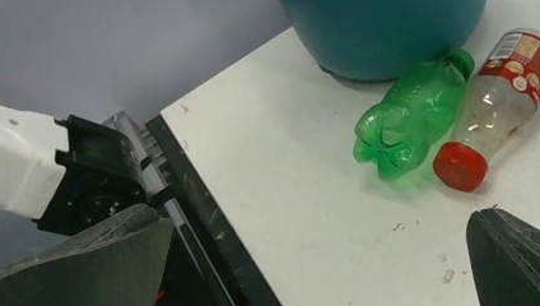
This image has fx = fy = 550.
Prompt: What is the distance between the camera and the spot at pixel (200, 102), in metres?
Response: Close to 0.683 metres.

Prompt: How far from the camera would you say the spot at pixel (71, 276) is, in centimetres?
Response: 9.9 centimetres, roughly.

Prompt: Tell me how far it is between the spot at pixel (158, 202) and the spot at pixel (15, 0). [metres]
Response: Somewhere around 0.267 metres.

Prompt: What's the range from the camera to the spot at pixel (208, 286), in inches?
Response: The camera is 18.4 inches from the spot at pixel (208, 286).

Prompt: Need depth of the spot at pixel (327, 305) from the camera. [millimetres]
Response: That's 409 millimetres.

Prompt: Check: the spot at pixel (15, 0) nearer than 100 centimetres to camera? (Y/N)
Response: Y

